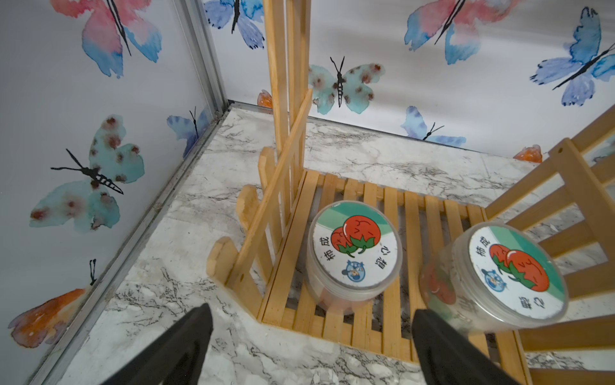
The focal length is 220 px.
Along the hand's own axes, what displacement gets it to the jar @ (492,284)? 14.6 cm to the right; 4.9 cm down; 6.2 cm forward
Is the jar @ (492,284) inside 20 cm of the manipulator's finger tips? yes
